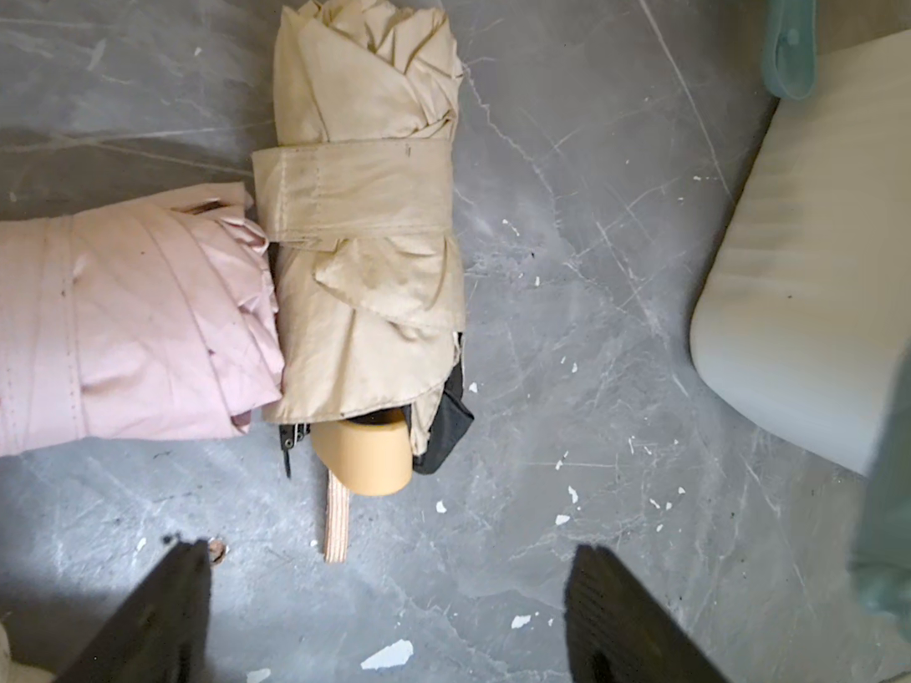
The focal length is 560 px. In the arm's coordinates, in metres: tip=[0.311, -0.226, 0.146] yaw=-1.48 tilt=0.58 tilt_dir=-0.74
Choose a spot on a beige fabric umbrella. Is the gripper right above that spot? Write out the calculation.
Beige fabric umbrella: pixel (357, 179)
Where the gripper would land: (251, 405)
Error right in the picture ≈ 0.035 m
Error up in the picture ≈ 0.068 m
Picture right, in the arm's axes = (cos(yaw), sin(yaw)) = (cos(-1.48), sin(-1.48)) = (0.091, -0.996)
Picture up, in the arm's axes = (-sin(yaw), cos(yaw)) = (0.996, 0.091)
Move = error right × picture right + error up × picture up = 0.035 × (0.091, -0.996) + 0.068 × (0.996, 0.091) = (0.071, -0.029) m
New position = tip + move = (0.311, -0.226) + (0.071, -0.029) = (0.382, -0.255) m
Distance to move = √(0.071² + (-0.029)²) = 0.077 m
Lined up (within 0.02 m)? 0.077 ≥ 0.02, so no
